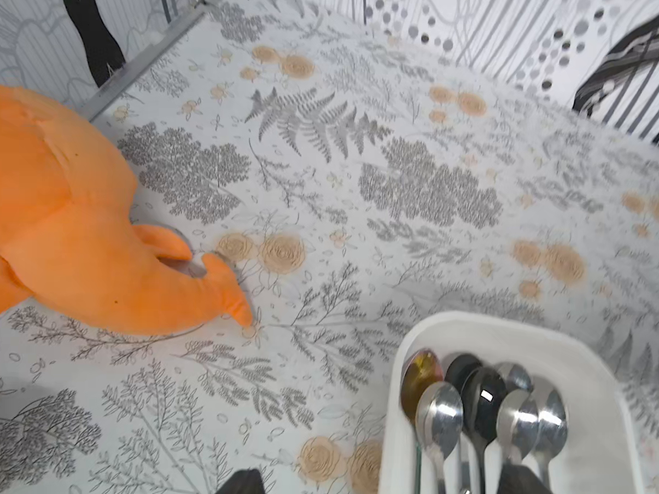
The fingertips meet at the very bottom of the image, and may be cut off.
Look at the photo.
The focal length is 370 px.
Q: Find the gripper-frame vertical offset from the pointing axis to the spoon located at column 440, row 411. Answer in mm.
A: 118 millimeters down.
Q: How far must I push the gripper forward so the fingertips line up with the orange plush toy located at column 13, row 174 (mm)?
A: 163 millimeters.
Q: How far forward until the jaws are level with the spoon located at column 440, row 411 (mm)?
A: 136 millimeters.
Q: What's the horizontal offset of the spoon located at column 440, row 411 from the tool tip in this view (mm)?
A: 48 millimeters right.
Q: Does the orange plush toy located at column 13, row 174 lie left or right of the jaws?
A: Left.
